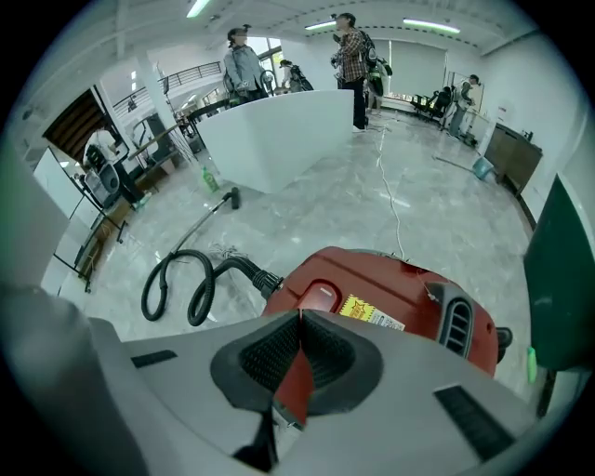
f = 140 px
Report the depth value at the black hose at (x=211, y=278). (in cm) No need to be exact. 53 cm
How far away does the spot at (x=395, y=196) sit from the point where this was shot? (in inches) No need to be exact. 31 in
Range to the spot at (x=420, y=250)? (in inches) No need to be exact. 22 in
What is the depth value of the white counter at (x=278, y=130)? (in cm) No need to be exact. 70 cm
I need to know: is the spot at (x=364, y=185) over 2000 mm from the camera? nope
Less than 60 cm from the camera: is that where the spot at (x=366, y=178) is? nope
